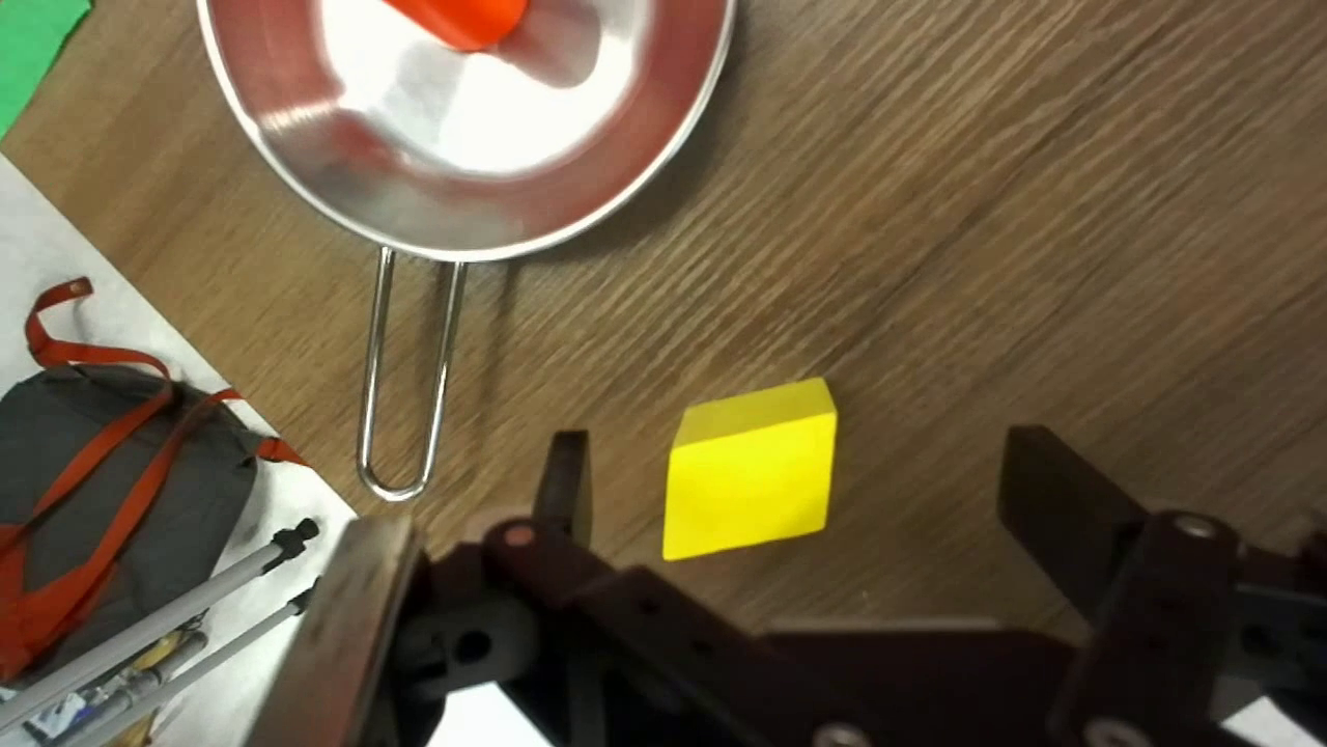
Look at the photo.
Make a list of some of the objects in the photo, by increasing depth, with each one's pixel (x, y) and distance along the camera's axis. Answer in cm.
- yellow block: [749, 469], 18.4 cm
- metal pan: [408, 141], 21.5 cm
- gray drawstring bag: [124, 485], 94.6 cm

